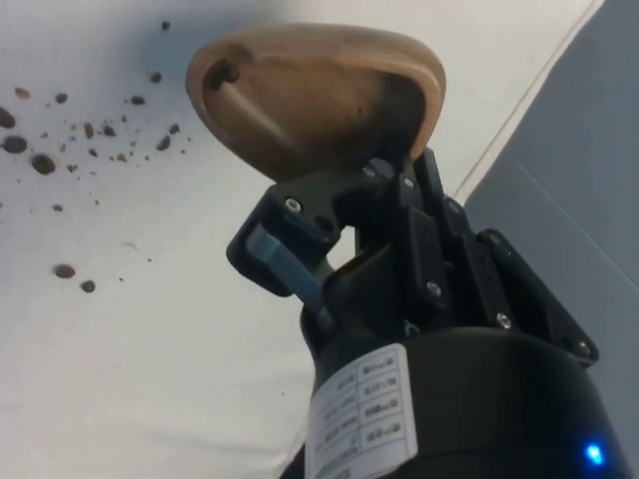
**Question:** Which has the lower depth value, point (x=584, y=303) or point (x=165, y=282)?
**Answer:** Point (x=165, y=282)

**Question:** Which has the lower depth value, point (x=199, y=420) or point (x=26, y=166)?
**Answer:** Point (x=26, y=166)

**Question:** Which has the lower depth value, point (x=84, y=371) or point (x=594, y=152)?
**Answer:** Point (x=84, y=371)

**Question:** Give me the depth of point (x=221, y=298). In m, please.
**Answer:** 0.437 m

